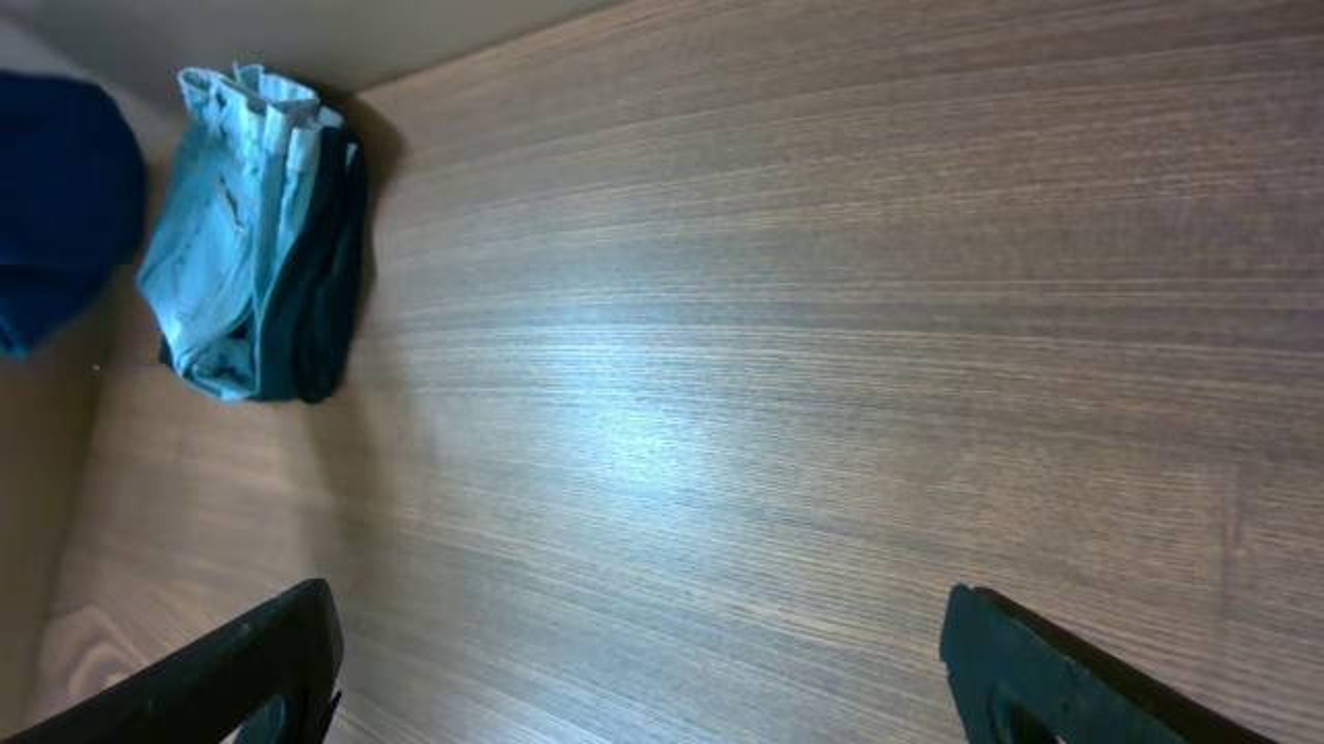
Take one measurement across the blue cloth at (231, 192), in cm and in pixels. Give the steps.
Actual size: about 27.3 cm
Edge pixels: (176, 371), (268, 73)
Apparent size = sqrt((268 - 176)^2 + (371 - 73)^2) = 312 px
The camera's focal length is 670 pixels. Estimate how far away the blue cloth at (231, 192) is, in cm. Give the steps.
Distance = focal length * actual size / apparent size = 670 * 27.3 / 312 = 58.6 cm
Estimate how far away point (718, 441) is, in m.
0.359
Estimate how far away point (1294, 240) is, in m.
0.247
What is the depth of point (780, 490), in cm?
33.5
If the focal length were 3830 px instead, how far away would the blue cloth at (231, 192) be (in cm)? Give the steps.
Distance = focal length * actual size / apparent size = 3830 * 27.3 / 312 = 335.1 cm
